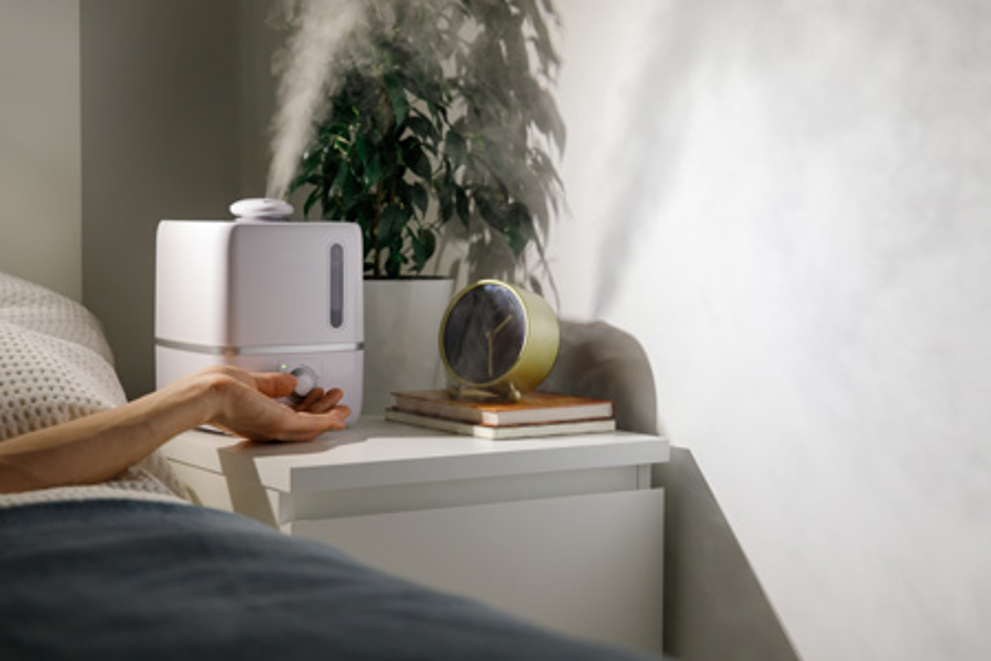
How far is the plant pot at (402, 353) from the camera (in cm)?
207.6
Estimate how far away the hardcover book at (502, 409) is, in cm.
179.1
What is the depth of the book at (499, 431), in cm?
177.6
